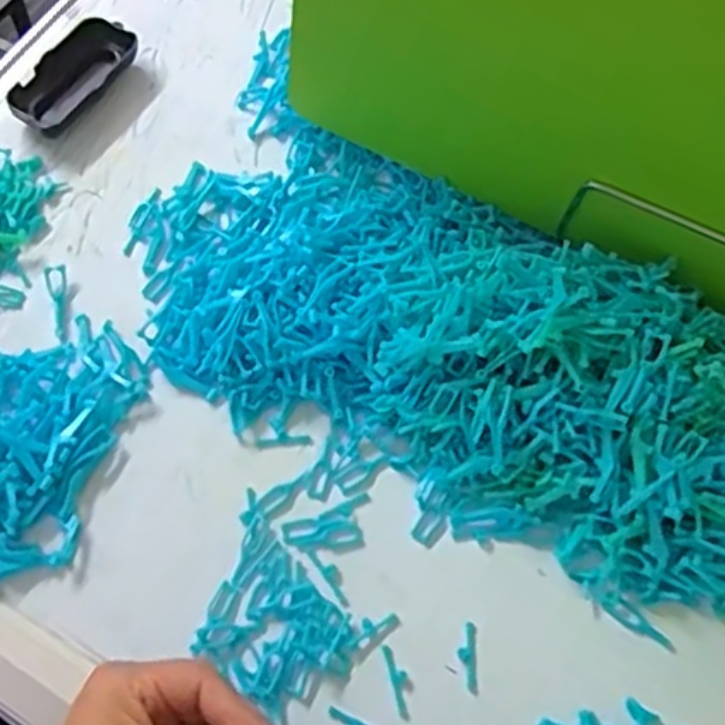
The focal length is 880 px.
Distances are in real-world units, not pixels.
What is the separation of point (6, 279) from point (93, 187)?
0.093 meters

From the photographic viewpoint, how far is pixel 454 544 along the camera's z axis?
1.773 ft

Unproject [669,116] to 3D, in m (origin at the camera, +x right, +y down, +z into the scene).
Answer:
(0.202, -0.165, 0.598)

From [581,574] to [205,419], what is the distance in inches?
9.39

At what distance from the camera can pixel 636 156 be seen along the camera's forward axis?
60.9 cm

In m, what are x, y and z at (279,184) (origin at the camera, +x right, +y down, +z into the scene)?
(-0.060, -0.128, 0.618)

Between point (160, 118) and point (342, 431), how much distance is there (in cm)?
27.9

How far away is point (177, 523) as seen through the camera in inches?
20.81

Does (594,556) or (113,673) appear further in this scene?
(594,556)

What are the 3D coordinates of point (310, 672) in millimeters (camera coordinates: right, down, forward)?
(-31, 168, 506)

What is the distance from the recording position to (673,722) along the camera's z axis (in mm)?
518

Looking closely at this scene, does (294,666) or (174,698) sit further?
(294,666)

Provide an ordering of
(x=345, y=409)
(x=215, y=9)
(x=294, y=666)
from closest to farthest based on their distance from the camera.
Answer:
(x=294, y=666) < (x=345, y=409) < (x=215, y=9)

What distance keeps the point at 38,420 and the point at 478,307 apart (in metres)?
0.274

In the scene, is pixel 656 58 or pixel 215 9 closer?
pixel 656 58

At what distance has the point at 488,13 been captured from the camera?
0.569 metres

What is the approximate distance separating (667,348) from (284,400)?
22.7cm

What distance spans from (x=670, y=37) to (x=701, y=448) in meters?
0.265

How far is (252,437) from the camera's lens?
552 millimetres

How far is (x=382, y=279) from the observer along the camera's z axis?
55.9 centimetres

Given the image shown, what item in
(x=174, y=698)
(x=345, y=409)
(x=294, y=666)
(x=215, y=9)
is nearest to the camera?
(x=174, y=698)

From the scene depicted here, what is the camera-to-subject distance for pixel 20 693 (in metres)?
0.497

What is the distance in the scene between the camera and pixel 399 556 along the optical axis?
534 mm
